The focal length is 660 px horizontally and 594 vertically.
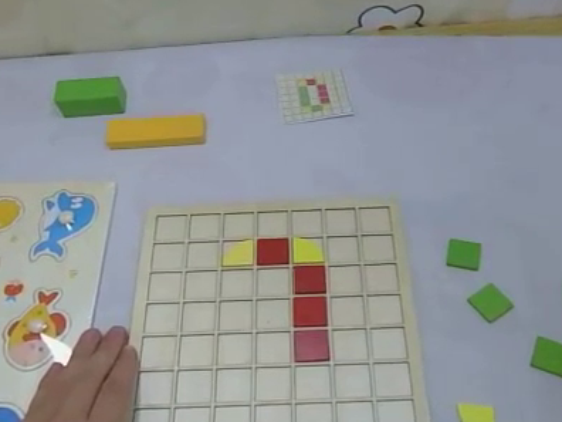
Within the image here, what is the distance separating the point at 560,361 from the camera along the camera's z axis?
495 mm

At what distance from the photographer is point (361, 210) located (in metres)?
0.572

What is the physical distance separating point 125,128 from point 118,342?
0.222 meters

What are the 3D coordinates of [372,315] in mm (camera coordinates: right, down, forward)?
(71, 90, 522)

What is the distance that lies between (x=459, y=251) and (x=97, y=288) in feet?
0.976

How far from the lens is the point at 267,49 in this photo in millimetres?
695

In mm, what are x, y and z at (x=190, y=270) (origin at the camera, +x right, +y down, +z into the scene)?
(-74, 54, 554)

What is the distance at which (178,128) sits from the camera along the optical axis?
0.627 metres

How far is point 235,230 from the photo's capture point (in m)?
0.571

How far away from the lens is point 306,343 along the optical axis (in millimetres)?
515

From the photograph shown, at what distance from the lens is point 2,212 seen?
0.593 m

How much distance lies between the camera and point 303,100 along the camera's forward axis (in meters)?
0.643

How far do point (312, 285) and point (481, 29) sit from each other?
0.375 meters

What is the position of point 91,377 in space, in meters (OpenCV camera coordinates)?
(-0.133, 0.129, 0.486)

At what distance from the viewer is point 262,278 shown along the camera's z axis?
545 millimetres

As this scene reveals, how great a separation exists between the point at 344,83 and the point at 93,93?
0.803ft
